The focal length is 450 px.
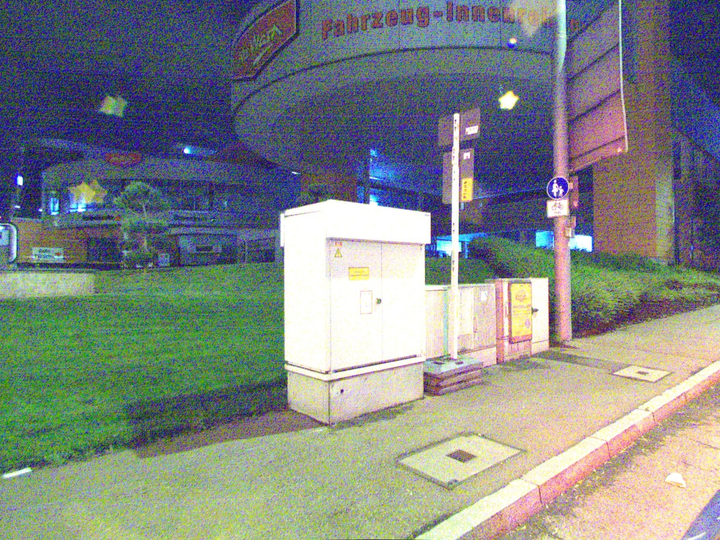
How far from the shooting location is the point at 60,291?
720 cm

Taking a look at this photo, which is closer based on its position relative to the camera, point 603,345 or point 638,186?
point 603,345

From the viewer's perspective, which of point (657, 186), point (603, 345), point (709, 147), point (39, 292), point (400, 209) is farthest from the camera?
point (709, 147)

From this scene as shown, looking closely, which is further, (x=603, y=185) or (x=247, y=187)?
(x=247, y=187)

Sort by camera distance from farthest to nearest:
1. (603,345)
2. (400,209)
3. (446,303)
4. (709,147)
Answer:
(709,147) > (603,345) > (446,303) > (400,209)

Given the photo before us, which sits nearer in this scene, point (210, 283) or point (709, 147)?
point (210, 283)

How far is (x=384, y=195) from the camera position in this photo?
65.7 m

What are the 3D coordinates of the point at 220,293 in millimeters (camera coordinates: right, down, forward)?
(-2789, 443, 9088)

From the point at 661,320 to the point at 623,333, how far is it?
3369 mm

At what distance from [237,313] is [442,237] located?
52.4 metres

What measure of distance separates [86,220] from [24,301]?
50237 mm

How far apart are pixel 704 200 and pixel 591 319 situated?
115 ft

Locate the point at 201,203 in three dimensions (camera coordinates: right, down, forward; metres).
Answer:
(-20.97, -8.46, 59.95)

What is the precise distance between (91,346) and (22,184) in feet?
205

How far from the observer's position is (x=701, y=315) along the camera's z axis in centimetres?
1222

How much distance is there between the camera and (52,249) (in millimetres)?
55586

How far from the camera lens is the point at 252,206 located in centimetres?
6387

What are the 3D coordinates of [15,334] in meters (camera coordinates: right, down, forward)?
(-3.85, 0.69, 5.16)

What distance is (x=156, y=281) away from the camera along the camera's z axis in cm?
1077

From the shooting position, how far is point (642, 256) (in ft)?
70.5

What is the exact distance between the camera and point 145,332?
5.82 metres

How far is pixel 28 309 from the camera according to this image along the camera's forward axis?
19.2 feet

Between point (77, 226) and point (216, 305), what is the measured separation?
59.7 meters
